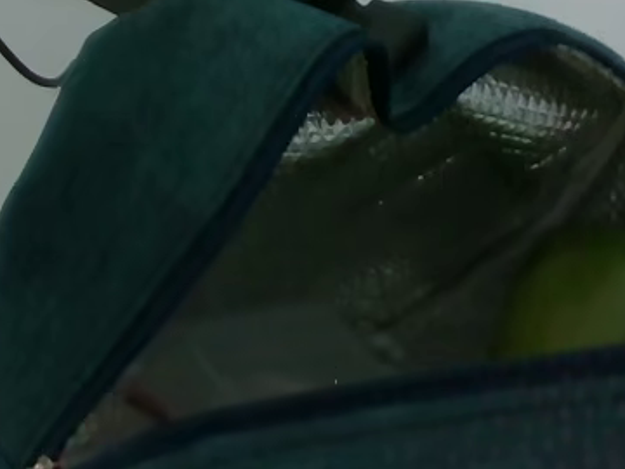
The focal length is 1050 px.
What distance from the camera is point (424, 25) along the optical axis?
0.279 metres

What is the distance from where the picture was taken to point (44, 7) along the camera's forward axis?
4.433 ft

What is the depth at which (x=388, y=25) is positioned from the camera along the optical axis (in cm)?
28.0

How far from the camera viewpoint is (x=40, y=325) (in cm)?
22.5

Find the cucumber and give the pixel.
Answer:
(577, 294)

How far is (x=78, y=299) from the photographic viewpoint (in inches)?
8.66
